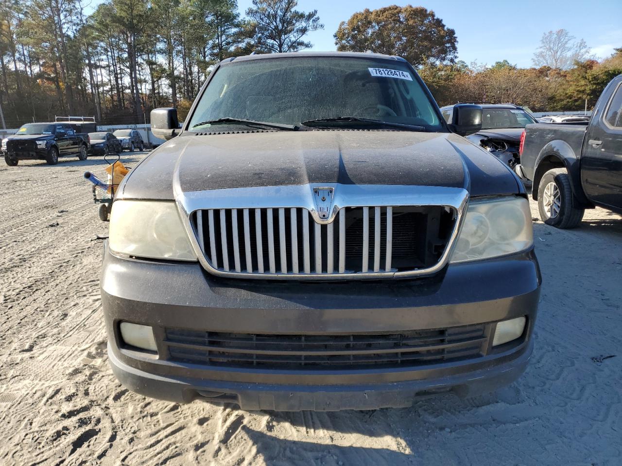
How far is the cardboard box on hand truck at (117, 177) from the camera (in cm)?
513.3
